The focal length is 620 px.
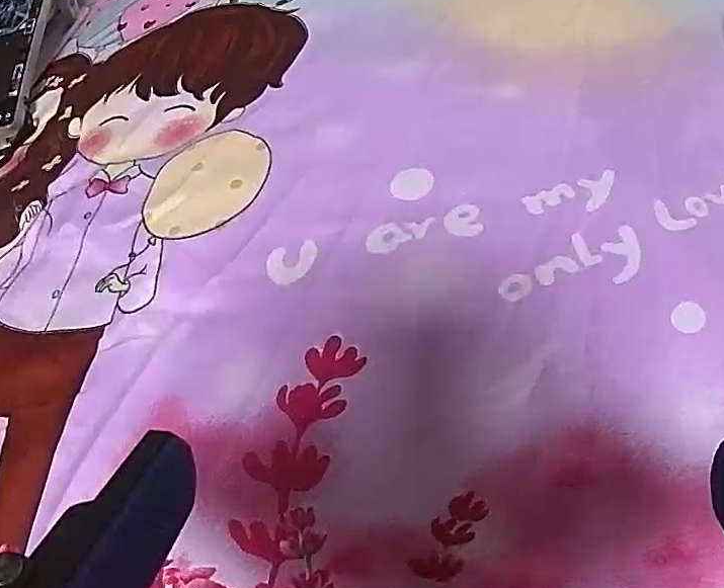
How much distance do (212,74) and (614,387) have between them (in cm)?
26.8

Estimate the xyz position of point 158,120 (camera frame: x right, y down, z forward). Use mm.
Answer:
(-113, -92, 318)

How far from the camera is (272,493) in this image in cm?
20.9

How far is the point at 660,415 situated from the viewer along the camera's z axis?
19.6cm

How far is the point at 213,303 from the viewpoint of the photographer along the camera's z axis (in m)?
0.25

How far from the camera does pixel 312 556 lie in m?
0.20

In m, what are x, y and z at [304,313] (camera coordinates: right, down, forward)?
(-0.023, 0.008, 0.244)

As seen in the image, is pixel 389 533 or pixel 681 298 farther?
pixel 681 298

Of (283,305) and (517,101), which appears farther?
(517,101)

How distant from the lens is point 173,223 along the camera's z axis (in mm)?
280

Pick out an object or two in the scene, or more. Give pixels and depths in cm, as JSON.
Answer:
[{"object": "phone", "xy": [4, 48], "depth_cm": 35.2}]

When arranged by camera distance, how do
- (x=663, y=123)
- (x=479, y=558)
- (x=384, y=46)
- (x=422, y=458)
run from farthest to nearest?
(x=384, y=46), (x=663, y=123), (x=422, y=458), (x=479, y=558)

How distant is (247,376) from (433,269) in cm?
8.4

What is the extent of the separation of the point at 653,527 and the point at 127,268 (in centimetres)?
23.9

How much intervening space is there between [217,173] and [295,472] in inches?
5.89

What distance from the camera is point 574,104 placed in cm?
27.9

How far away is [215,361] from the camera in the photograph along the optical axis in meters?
0.24

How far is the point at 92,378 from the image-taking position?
0.808ft
